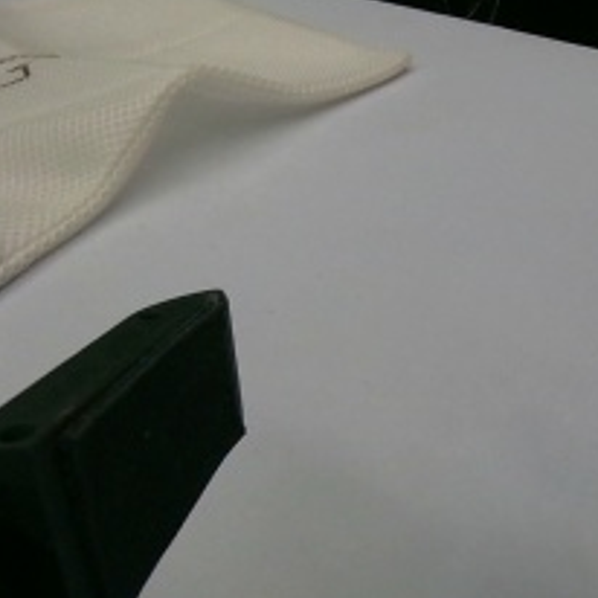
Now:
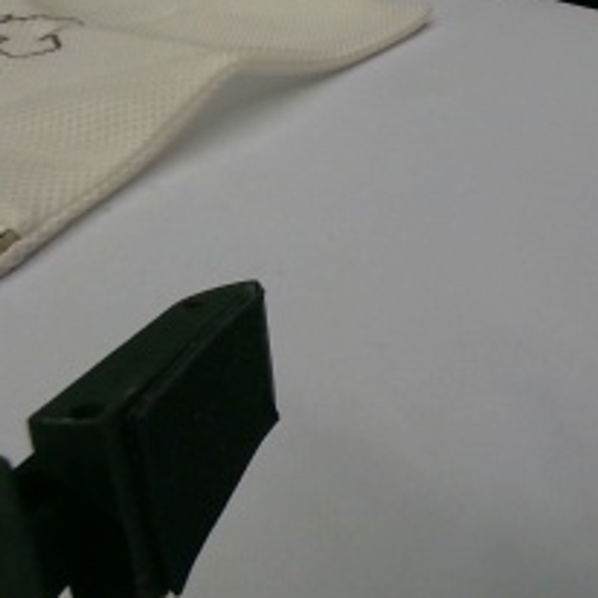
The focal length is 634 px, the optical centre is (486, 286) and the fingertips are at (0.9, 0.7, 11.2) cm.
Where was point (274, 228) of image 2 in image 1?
[256, 263]
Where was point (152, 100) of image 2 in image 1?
[116, 125]
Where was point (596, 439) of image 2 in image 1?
[588, 469]
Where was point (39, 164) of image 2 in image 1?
[5, 198]
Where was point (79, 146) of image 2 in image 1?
[45, 178]
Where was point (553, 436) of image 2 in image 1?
[542, 466]
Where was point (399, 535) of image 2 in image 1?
[381, 570]
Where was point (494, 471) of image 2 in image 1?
[481, 503]
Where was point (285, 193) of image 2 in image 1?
[268, 227]
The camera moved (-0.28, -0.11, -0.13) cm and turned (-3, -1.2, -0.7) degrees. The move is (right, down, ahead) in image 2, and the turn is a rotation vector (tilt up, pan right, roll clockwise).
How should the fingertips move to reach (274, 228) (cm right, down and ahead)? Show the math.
In image 1: (256, 263)
Lens distortion: small
Without the rotation = (256, 263) rotated by (3, 1.2, 0.7) degrees = (271, 227)
Shift in x = 271 - 274 = -3 px, too small to triangulate
Estimated depth ≈ 26.1 cm
Right of the camera = (x - centre x) · depth / focal length = (274 - 486) · 26.1 / 634 = -8.7 cm
Down from the camera = (y - centre y) · depth / focal length = (228 - 286) · 26.1 / 634 = -2.4 cm
From the fingertips = (right, down, depth) - fingertips = (-8.7, -2.4, 26.1) - (0.9, 0.7, 11.2) = (-9.6, -3.1, 14.9) cm
Between the fingers? no
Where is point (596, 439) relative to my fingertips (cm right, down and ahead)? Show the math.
In image 1: (588, 469)
Lens distortion: small
Without the rotation = (588, 469) rotated by (3, 1.2, 0.7) degrees = (598, 435)
Shift in y = 435 - 439 = -4 px, too small to triangulate
Estimated depth ≈ 19.6 cm
Right of the camera = (x - centre x) · depth / focal length = (596 - 486) · 19.6 / 634 = 3.4 cm
Down from the camera = (y - centre y) · depth / focal length = (439 - 286) · 19.6 / 634 = 4.7 cm
From the fingertips = (right, down, depth) - fingertips = (3.4, 4.7, 19.6) - (0.9, 0.7, 11.2) = (2.5, 4.0, 8.4) cm
Between the fingers? no
